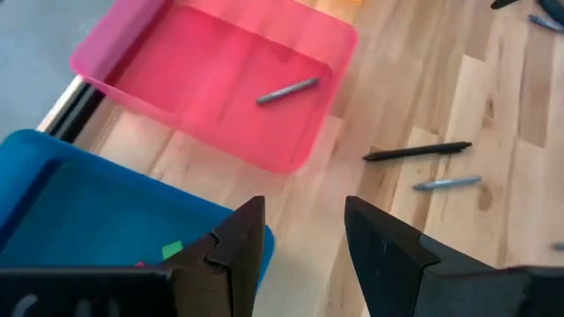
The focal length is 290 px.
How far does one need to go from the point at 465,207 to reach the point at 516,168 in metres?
0.096

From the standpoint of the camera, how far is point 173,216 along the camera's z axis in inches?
11.98

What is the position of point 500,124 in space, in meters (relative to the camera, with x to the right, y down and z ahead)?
(0.293, -0.049, 0.382)

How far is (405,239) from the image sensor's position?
0.072 metres

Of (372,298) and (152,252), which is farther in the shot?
(152,252)

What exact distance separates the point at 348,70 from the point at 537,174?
10.94 inches

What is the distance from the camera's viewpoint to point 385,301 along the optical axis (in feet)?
0.244

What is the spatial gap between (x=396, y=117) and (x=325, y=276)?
0.713 feet

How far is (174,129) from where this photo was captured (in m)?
0.334

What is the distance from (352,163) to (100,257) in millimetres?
289

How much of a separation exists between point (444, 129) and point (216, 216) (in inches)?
12.06

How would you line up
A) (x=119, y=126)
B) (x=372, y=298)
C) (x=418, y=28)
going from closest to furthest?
(x=372, y=298)
(x=119, y=126)
(x=418, y=28)

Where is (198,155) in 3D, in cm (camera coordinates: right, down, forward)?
(-9.8, -0.7, 33.0)

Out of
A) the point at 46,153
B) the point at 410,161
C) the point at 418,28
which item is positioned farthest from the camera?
the point at 418,28

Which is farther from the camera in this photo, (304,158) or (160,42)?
(160,42)

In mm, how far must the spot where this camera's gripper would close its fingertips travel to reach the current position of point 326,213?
221

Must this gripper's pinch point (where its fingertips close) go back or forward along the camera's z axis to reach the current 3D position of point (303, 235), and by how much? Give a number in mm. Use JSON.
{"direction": "forward", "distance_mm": 204}

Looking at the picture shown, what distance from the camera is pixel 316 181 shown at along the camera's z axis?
33.4 cm

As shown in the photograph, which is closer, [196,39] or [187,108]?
[187,108]

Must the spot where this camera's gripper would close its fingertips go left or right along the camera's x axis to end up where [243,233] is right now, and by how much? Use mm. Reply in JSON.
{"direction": "left", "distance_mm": 20}

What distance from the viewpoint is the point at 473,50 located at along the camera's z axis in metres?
0.417

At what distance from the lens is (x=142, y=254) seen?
289mm

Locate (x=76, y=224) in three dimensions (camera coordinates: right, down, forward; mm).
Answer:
(-213, 66, 290)

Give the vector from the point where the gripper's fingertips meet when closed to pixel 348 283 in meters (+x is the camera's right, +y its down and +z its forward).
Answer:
(0.059, 0.112, 0.193)

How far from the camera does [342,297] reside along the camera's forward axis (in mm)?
298

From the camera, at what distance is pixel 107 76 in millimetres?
333

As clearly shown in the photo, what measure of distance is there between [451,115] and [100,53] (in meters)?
0.437
